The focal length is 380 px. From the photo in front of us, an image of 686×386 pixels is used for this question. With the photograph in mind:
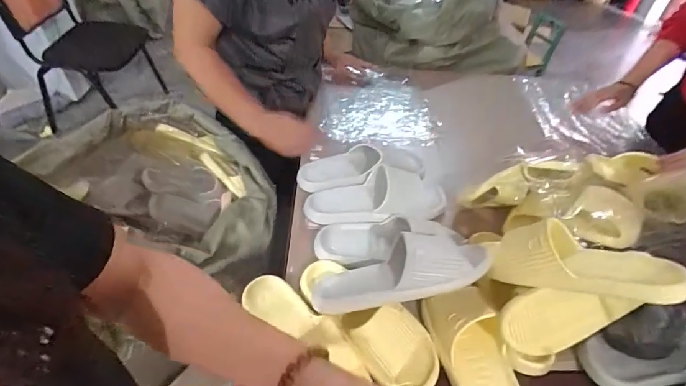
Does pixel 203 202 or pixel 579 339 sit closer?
pixel 579 339

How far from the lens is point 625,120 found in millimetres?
977

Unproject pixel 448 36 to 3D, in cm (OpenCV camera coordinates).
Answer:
(28.8, -42.8, 103.1)

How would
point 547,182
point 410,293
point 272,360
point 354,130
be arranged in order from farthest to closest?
point 354,130
point 547,182
point 410,293
point 272,360

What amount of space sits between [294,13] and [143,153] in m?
0.548

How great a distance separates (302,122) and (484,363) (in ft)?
1.669

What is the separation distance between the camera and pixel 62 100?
2145mm

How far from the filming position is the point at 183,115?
1056mm

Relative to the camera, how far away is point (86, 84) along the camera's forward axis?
2.132 m

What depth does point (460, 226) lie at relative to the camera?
72.1 cm

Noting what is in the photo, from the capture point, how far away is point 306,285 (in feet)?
2.014

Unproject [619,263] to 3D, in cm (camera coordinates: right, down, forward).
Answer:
(36.8, 9.3, 50.7)

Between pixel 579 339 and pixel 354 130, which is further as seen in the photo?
pixel 354 130

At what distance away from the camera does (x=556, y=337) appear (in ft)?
1.734

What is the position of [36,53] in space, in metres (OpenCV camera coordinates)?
(-1.658, -0.758, 2.078)

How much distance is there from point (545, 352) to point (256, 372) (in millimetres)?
431

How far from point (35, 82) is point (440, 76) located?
2.192 m

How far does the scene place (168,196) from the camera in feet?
3.099

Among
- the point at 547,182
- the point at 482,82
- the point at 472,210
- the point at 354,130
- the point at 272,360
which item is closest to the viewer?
the point at 272,360

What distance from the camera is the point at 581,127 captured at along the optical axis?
0.975m

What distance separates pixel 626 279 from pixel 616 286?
18 millimetres

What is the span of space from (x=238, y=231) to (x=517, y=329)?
534 mm

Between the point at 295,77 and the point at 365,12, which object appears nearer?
the point at 295,77
